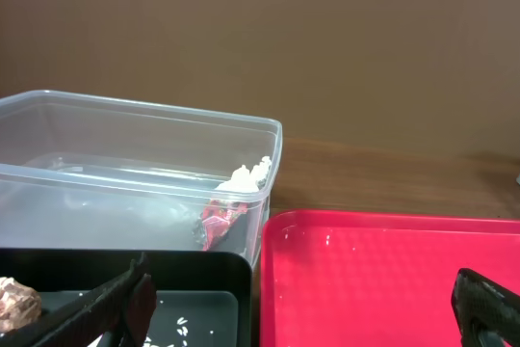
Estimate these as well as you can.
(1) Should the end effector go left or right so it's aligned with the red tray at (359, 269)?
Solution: right
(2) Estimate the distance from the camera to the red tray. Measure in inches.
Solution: 13.2
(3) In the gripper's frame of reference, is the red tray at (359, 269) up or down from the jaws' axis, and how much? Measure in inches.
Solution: down: 6.6
